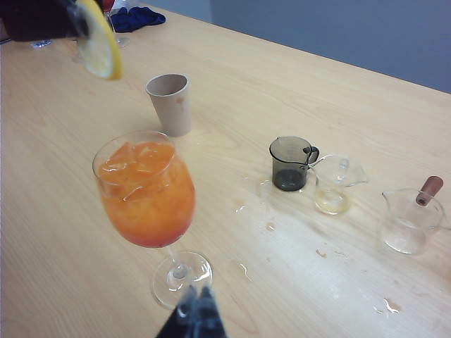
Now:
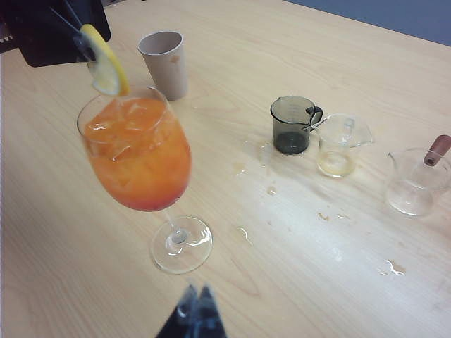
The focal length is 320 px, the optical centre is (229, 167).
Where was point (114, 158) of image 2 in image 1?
[125, 198]
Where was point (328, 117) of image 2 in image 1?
[324, 158]
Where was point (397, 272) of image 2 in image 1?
[392, 310]
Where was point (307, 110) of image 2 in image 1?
[304, 149]
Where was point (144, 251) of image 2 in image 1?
[145, 286]
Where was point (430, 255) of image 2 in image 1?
[424, 293]
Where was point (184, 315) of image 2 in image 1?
on the gripper
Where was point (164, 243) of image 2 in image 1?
[165, 278]
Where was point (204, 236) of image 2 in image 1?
[204, 271]
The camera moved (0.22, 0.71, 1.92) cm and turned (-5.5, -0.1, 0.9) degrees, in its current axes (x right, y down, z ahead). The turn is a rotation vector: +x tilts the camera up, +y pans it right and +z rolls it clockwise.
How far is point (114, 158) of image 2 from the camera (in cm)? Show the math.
Match in image 1: (125, 198)
Lens distortion: small
Without the rotation = (125, 198) rotated by (5.5, 0.1, -0.9) degrees = (126, 169)
Shift in x = 126 - 114 = 12 px
Pixels from centre = 126 - 229 = -103 px
Depth = (focal length * move right - pixels from centre * move ahead) / shift = (320 * 0.22 - (-103) * 1.92) / 12 = (70.4 - (-197.76)) / 12 = 268.16 / 12 = 22.3 cm
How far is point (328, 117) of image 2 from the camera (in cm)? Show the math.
Match in image 1: (324, 158)
Lens distortion: small
Without the rotation = (324, 158) rotated by (5.5, 0.1, -0.9) degrees = (325, 126)
Shift in y = 126 - 117 = 9 px, too small to triangulate
Depth by eye ~ 41.4 cm
